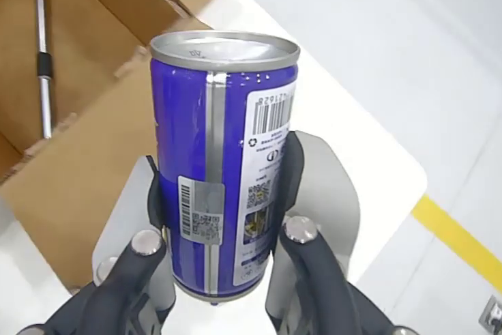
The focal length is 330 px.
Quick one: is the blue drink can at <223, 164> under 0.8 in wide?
no
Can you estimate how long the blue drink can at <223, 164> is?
3.5 in
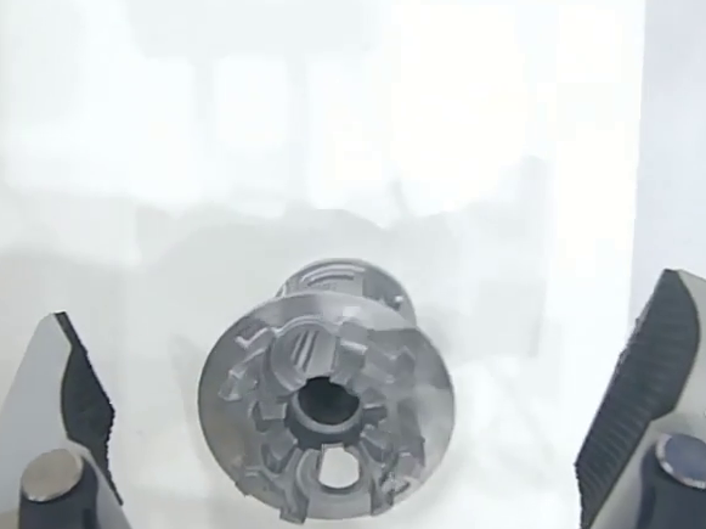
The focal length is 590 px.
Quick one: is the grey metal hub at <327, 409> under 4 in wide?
yes
